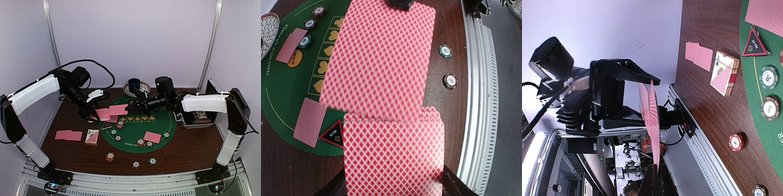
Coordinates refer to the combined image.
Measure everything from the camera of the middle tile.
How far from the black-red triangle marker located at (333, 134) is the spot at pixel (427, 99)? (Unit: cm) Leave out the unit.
21.9

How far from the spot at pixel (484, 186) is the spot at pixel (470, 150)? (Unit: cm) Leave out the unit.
14.1

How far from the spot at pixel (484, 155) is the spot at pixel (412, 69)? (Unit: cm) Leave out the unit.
37.2

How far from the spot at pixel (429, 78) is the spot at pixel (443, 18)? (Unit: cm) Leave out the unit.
22.0

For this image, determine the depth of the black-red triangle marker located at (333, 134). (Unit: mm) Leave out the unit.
258

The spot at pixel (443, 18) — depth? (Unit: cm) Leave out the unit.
35.8

